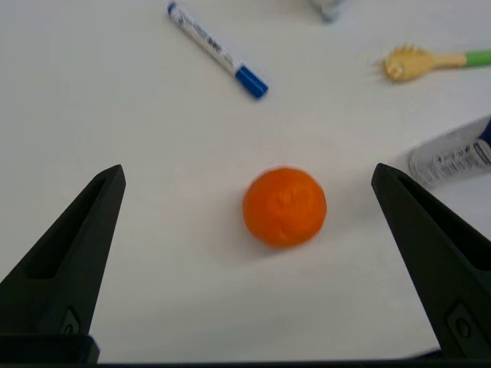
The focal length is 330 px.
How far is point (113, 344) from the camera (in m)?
0.314
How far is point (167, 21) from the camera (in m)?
0.375
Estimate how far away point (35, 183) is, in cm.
33.3
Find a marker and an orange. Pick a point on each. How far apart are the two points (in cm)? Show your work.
Marker: pixel (233, 65), depth ~ 35.7 cm
Orange: pixel (283, 205), depth ~ 27.6 cm
Gap in the image plane ~ 15.3 cm
Depth gap = 35.7 - 27.6 = 8.1 cm
Straight-line distance = sqrt(gap in the image plane**2 + depth gap**2) = sqrt(15.3**2 + 8.1**2) = 17.3 cm
